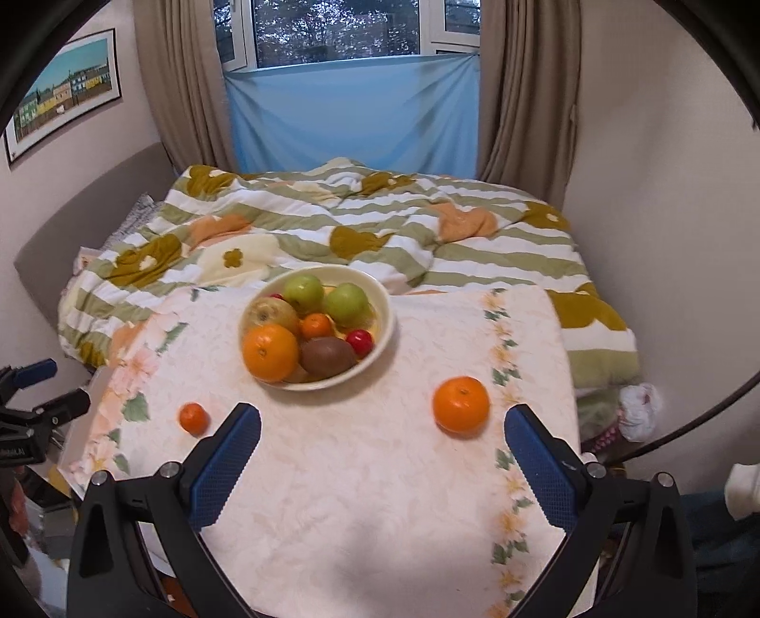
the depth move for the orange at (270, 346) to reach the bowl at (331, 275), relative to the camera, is farther
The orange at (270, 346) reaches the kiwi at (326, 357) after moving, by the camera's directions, 50 millimetres right, 12 millimetres down and 25 millimetres forward.
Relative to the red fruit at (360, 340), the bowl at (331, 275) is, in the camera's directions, 48 millimetres left, 87 millimetres up and 88 millimetres forward.
